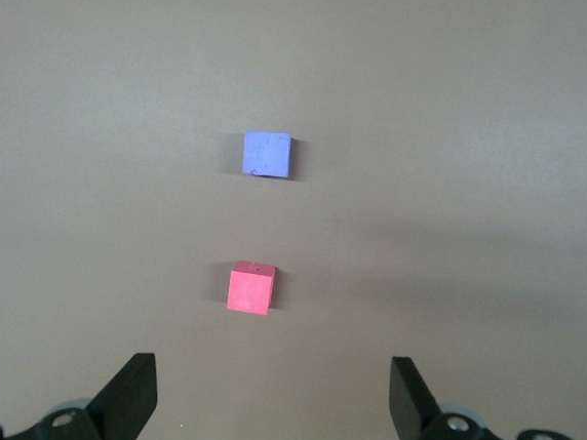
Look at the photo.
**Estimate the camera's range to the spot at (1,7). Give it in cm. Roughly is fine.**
Around 59 cm

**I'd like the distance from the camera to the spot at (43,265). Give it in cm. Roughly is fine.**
Around 64 cm

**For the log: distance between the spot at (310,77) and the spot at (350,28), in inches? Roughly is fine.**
Around 4 in

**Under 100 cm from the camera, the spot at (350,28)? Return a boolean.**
True

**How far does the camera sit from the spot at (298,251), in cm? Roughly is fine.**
Around 62 cm

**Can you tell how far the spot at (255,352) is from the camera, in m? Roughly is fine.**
Around 0.65 m

